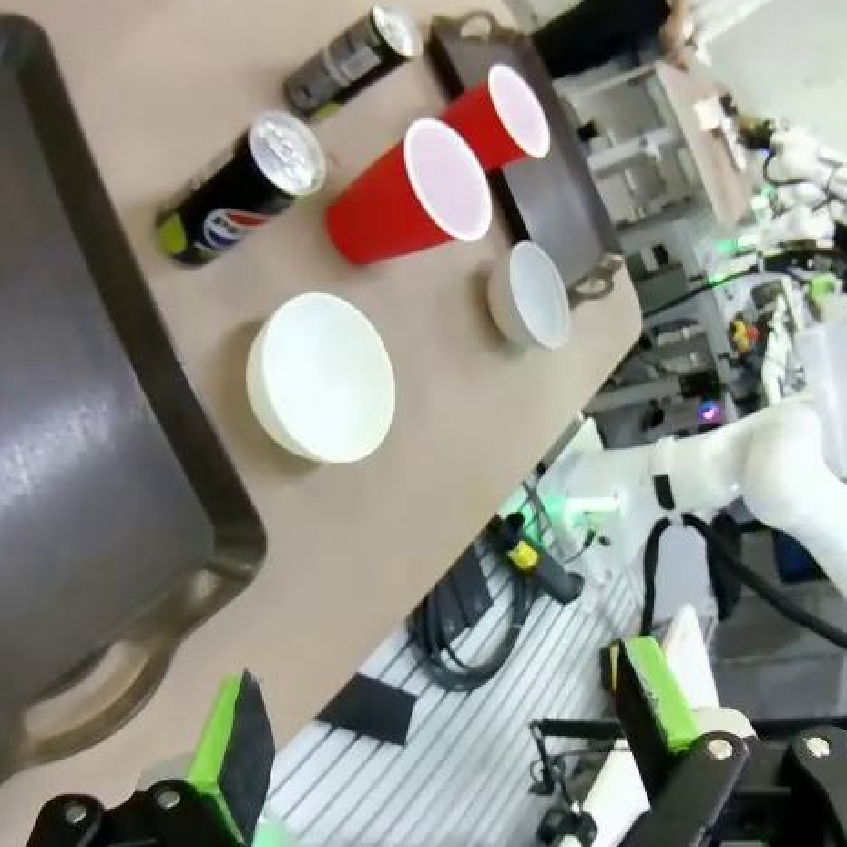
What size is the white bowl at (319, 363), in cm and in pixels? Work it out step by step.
Physical span ~ 11.8 cm
Opposite edges: (320, 294), (320, 461)
Apparent span = 461 - 294 = 167 px
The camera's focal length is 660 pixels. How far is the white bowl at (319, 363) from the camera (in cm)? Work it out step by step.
Depth = focal length * physical span / apparent span = 660 * 11.8 / 167 = 46.6 cm
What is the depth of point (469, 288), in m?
0.717
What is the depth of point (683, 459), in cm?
89.5
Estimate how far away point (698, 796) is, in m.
0.077
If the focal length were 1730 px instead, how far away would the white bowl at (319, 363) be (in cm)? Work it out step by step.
Depth = focal length * physical span / apparent span = 1730 * 11.8 / 167 = 122.2 cm
